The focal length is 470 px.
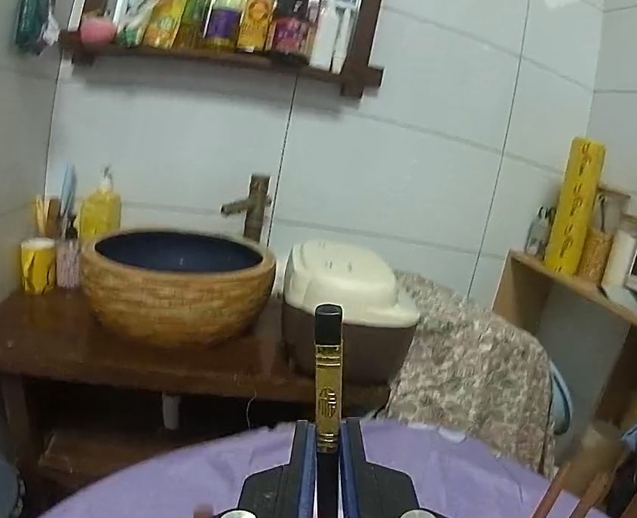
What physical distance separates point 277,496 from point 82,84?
1146 millimetres

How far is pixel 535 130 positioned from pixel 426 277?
54.1 centimetres

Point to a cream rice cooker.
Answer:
[348, 292]

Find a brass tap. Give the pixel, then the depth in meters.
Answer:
(250, 202), 1.013 meters

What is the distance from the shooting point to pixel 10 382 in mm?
668

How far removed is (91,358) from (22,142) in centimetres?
51.7

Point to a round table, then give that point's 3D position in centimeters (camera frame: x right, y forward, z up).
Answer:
(146,510), at (-17.6, 39.1, -24.7)

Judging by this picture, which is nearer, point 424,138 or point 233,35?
point 233,35

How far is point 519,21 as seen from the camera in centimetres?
109.6

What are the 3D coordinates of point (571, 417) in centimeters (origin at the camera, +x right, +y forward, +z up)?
(71.2, 110.3, -42.6)

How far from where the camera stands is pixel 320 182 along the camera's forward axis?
3.720ft

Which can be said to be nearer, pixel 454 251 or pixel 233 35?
pixel 233 35

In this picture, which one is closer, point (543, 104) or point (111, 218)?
point (111, 218)

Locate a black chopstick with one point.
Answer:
(328, 381)

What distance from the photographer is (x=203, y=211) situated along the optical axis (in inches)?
43.29

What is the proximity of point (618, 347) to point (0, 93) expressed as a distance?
4.939ft

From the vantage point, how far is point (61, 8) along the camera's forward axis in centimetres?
83.1

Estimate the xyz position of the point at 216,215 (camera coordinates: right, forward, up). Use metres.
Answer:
(-0.247, 1.108, 0.109)

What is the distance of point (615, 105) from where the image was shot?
1.092m

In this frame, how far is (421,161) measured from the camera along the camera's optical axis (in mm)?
1163

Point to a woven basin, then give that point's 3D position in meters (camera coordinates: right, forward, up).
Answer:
(177, 283), at (-0.219, 0.697, -0.036)

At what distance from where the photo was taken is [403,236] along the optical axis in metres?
1.209
